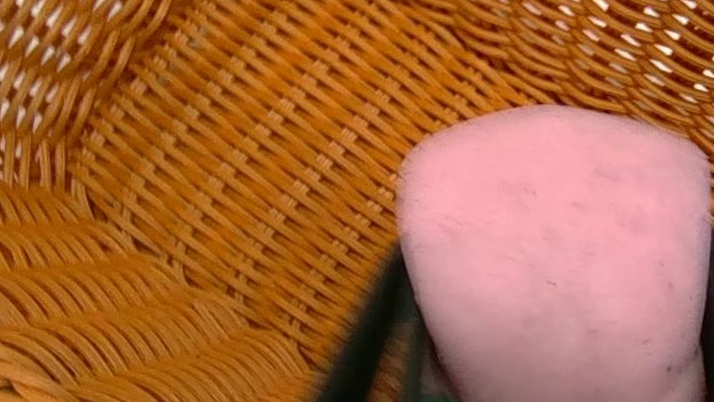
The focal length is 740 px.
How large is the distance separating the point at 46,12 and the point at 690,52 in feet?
0.62

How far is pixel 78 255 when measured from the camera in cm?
22.9

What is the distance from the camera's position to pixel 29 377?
0.15m

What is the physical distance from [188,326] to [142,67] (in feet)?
0.32

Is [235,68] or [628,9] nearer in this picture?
[628,9]

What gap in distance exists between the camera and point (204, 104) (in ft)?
0.86

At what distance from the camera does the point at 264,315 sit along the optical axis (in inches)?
9.20

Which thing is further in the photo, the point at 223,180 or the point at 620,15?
the point at 223,180

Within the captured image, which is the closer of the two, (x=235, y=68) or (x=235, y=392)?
(x=235, y=392)

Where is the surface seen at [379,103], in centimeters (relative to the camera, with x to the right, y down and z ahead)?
(0.9, -3.2, 25.3)

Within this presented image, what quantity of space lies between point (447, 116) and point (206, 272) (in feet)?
0.30

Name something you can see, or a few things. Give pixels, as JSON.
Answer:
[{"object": "peach", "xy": [555, 307]}]

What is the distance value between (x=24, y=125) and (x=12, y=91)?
1.1cm

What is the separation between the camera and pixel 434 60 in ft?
0.84

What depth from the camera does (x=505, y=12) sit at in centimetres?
23.5

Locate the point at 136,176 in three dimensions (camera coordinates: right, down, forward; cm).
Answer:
(-6.9, -0.7, 25.7)

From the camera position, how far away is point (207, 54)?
26.9 centimetres

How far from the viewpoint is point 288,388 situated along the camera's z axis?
8.21 inches
